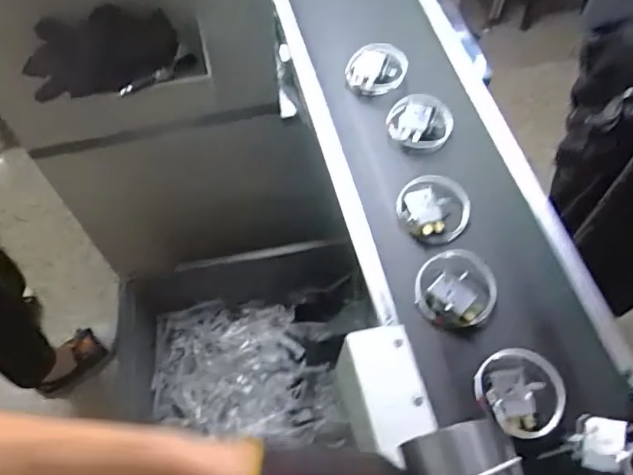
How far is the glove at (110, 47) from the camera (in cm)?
59.8
